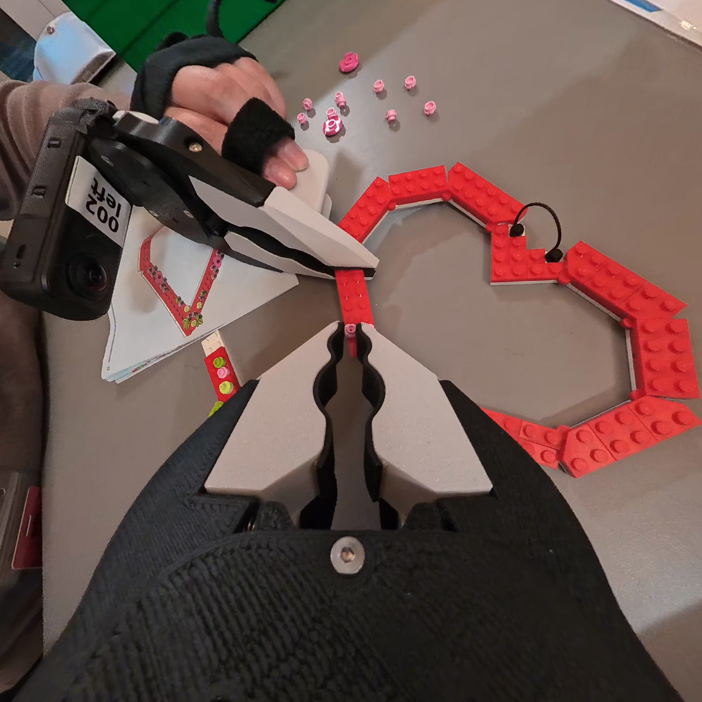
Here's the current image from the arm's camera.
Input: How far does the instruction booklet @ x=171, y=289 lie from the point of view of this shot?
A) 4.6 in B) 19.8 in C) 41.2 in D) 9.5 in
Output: D
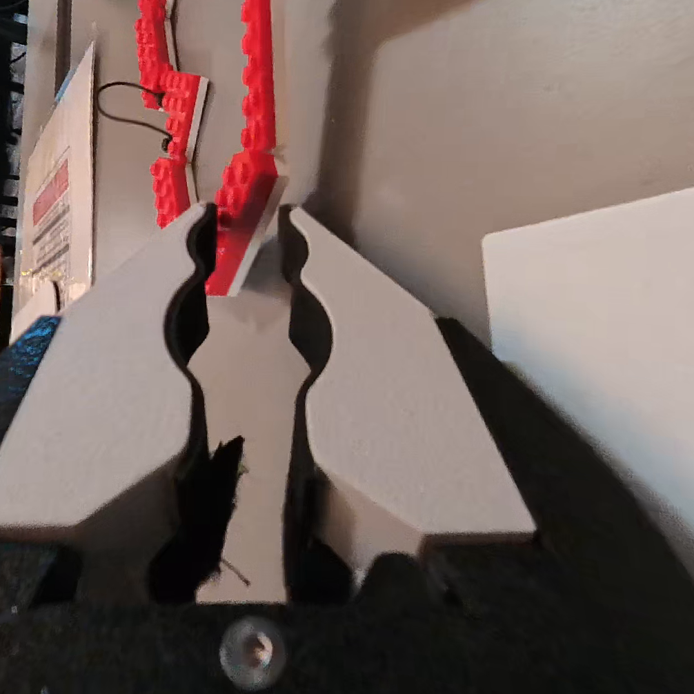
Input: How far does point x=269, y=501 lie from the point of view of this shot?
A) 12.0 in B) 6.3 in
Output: B
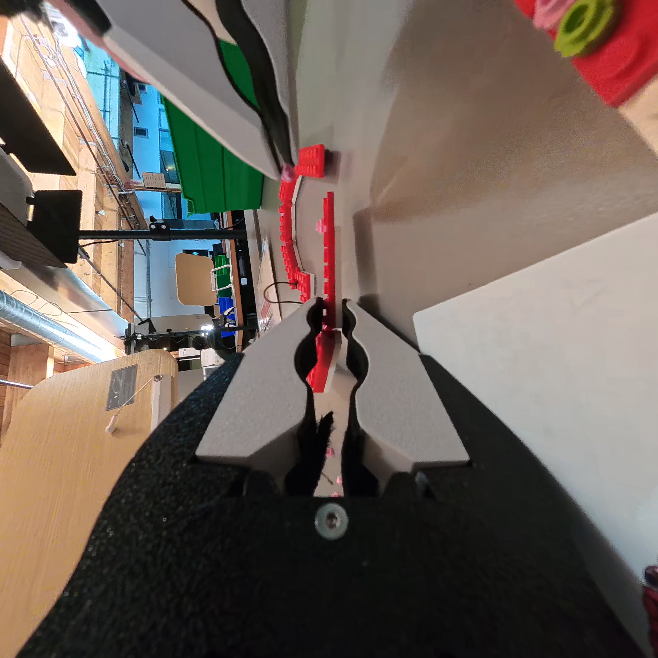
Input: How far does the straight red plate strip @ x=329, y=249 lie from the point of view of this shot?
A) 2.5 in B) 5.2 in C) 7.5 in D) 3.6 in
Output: B
